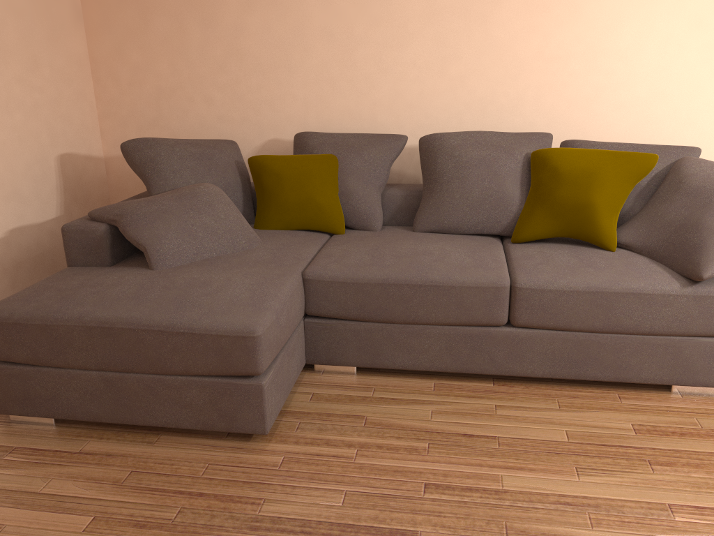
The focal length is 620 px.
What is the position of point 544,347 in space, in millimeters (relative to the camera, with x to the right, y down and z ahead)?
(886, 373, 2916)

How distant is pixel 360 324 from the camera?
304 cm

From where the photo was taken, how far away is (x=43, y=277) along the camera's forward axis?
3.93m

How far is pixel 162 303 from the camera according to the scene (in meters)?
2.59

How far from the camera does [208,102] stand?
4294mm

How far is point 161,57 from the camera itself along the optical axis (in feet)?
13.9

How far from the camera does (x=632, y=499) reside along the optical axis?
2218mm

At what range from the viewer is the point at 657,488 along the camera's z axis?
2.27 meters

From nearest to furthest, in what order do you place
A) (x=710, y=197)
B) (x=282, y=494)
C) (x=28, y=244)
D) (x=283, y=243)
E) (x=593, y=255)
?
(x=282, y=494) < (x=710, y=197) < (x=593, y=255) < (x=283, y=243) < (x=28, y=244)

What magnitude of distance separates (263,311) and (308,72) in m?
2.15

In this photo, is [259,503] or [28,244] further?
[28,244]

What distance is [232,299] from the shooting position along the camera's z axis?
2630 mm

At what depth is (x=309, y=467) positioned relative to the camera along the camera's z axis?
2.43m

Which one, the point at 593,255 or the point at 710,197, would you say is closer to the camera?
the point at 710,197

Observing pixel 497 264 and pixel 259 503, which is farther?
pixel 497 264

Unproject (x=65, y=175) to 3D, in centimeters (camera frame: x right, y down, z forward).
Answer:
(-194, -62, 412)

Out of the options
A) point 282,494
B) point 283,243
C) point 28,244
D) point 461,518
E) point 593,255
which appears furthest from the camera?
point 28,244

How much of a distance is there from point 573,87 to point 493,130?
0.55 metres

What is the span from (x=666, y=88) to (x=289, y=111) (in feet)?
7.89

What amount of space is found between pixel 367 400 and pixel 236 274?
2.79 feet

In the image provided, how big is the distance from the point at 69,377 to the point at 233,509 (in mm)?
972

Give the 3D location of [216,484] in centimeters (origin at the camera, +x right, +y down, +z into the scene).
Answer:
(-53, 82, 235)

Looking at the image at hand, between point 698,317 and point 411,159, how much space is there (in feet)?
6.80
